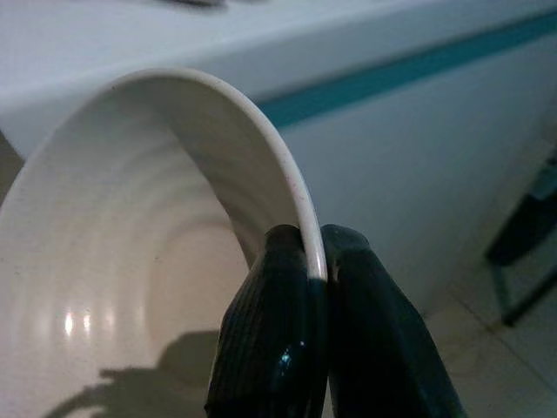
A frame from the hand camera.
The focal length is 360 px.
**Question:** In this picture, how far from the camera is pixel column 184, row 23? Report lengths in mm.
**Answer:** 211 millimetres

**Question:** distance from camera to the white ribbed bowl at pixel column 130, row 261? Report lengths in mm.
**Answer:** 171 millimetres

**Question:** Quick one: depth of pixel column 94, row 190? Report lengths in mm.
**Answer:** 164 millimetres

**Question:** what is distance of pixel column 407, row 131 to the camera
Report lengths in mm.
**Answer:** 324 millimetres

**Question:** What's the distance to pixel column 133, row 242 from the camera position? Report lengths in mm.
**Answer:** 170 millimetres

